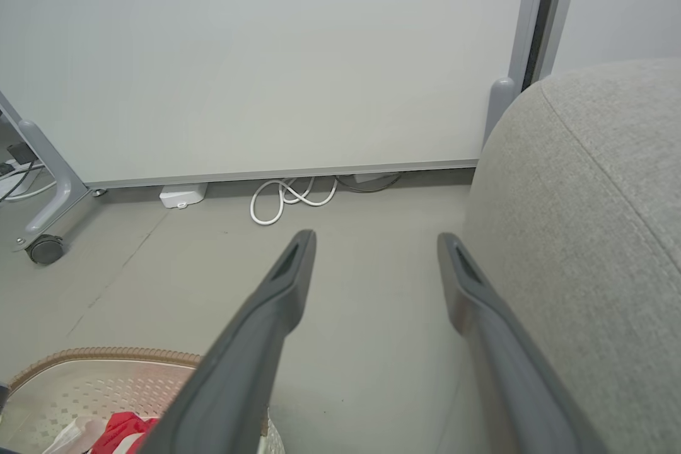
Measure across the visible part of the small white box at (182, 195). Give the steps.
True size ≈ 9.9 cm
Opposite edges: (160, 197), (204, 194)
Size in the image = √((204 - 160)² + (197 - 194)²) = 44 px
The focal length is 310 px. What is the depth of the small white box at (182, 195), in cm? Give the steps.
Distance = focal length · true size / size in the image = 310 · 9.9 / 44 = 69.8 cm
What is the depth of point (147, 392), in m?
0.349
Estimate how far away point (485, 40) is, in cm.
49.1
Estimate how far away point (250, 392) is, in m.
0.062
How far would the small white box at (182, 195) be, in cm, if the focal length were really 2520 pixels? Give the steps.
Distance = focal length · true size / size in the image = 2520 · 9.9 / 44 = 567.0 cm
